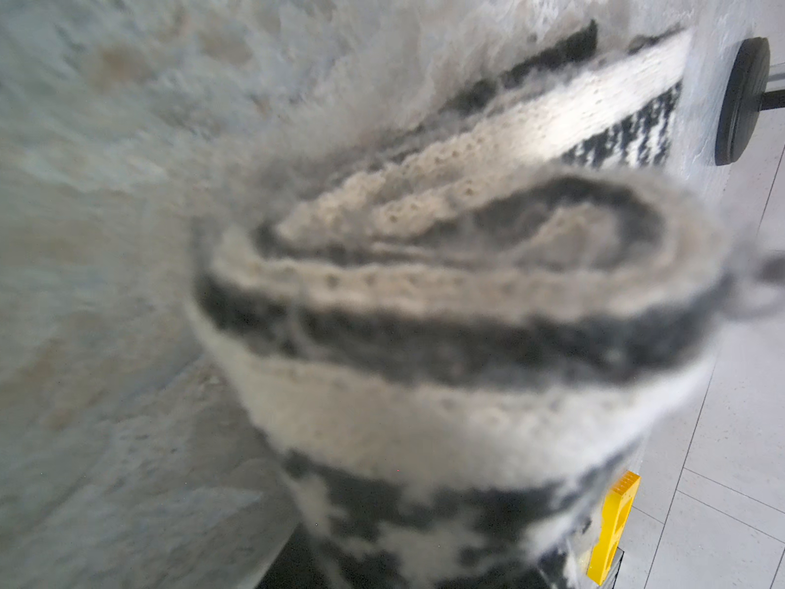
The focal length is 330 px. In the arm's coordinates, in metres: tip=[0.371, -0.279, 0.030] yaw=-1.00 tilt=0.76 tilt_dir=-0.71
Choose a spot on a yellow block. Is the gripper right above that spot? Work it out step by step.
Yellow block: at (618, 504)
Where the gripper would land: (373, 461)
Offset right in the picture ≈ 0.332 m
Offset up in the picture ≈ -0.232 m
Picture right, in the arm's axes = (cos(yaw), sin(yaw)) = (cos(-1.00), sin(-1.00)) = (0.540, -0.841)
Picture up, in the arm's axes = (-sin(yaw), cos(yaw)) = (0.841, 0.540)
Move = offset right × picture right + offset up × picture up = 0.332 × (0.540, -0.841) + (-0.232) × (0.841, 0.540) = (-0.016, -0.404) m
New position = tip + move = (0.371, -0.279) + (-0.016, -0.404) = (0.355, -0.683) m
Length of the move = √((-0.016)² + (-0.404)²) = 0.404 m
Lined up (within 0.02 m)? 0.404 ≥ 0.02, so no
